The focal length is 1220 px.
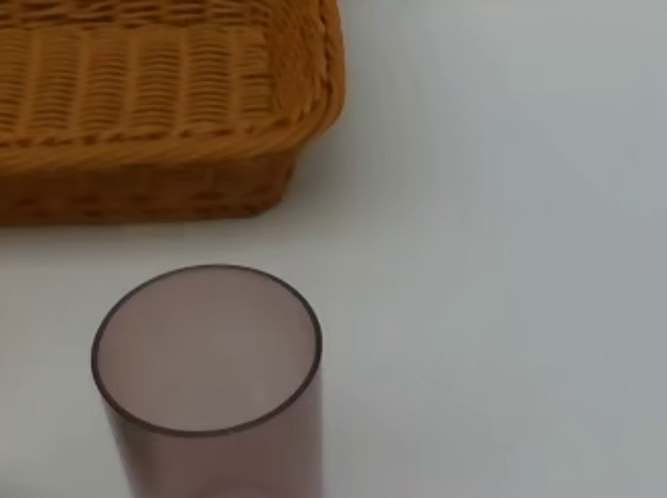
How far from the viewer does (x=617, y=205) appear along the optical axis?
56.8 centimetres

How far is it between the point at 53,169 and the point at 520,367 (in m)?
0.202

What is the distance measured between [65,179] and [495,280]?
188 millimetres

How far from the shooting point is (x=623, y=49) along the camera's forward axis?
0.665 metres

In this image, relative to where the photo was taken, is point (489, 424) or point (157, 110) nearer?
point (489, 424)

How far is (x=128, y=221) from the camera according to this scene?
0.554 metres

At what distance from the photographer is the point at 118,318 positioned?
380 millimetres

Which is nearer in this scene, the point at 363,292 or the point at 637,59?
the point at 363,292

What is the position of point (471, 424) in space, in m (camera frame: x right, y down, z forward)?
(0.054, 0.068, 0.472)

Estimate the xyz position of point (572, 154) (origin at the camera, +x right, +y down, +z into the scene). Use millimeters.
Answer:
(117, -46, 597)

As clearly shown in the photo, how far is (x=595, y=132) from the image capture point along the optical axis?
2.000 feet

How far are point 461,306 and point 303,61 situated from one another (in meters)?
0.146

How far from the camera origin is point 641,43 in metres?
0.669

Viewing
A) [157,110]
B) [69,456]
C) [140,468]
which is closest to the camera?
[140,468]

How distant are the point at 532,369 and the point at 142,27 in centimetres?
31.0

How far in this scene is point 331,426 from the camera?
1.549 ft

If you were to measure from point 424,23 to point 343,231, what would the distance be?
0.597ft

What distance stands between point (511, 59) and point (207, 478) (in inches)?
14.57

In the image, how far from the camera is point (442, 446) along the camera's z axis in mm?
463

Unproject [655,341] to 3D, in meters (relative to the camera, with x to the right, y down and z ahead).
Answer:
(0.134, 0.038, 0.503)

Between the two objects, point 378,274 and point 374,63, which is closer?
point 378,274

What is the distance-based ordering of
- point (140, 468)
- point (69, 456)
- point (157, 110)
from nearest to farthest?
point (140, 468) < point (69, 456) < point (157, 110)

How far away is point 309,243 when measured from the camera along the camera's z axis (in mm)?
552
